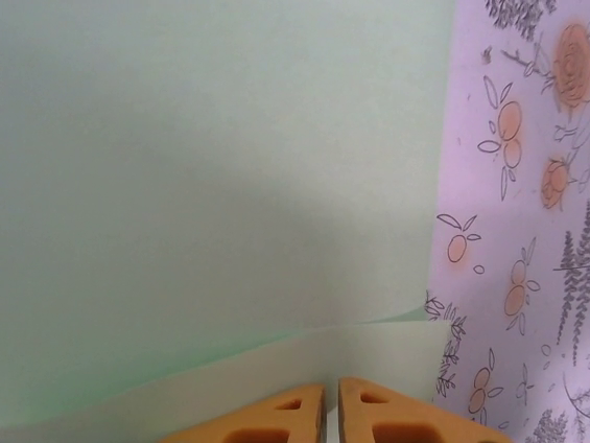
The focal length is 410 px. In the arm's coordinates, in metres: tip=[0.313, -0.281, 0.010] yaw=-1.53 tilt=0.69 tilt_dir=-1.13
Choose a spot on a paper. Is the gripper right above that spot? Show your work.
Paper: at (545, 280)
Going straight down, the gripper lands at: (323, 395)
Error right in the image ≈ 0.105 m
Error up in the image ≈ 0.009 m
Image right, in the arm's axes = (cos(yaw), sin(yaw)) = (cos(-1.53), sin(-1.53)) = (0.041, -0.999)
Image up, in the arm's axes = (-sin(yaw), cos(yaw)) = (0.999, 0.041)
Move = error right × image right + error up × image up = 0.105 × (0.041, -0.999) + 0.009 × (0.999, 0.041) = (0.013, -0.105) m
Goal = tip + move = (0.313, -0.281) + (0.013, -0.105) = (0.326, -0.386) m
Distance to move = √(0.013² + (-0.105)²) = 0.106 m
Lined up (within 0.02 m)? 0.106 ≥ 0.02, so no
